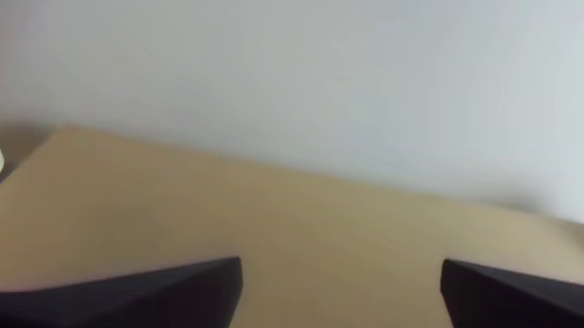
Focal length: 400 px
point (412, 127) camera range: 0.72 meters.
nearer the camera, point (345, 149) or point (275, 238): Point (275, 238).
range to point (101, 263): 0.33 meters.
